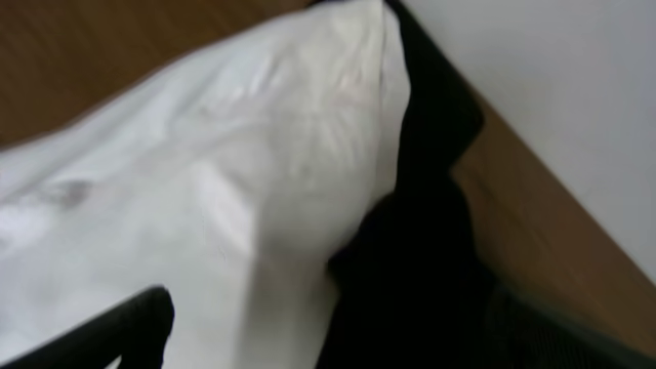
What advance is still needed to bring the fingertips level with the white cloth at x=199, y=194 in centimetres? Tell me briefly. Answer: About 9.4 cm, forward only.
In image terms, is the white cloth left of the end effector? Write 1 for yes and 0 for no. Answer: 1
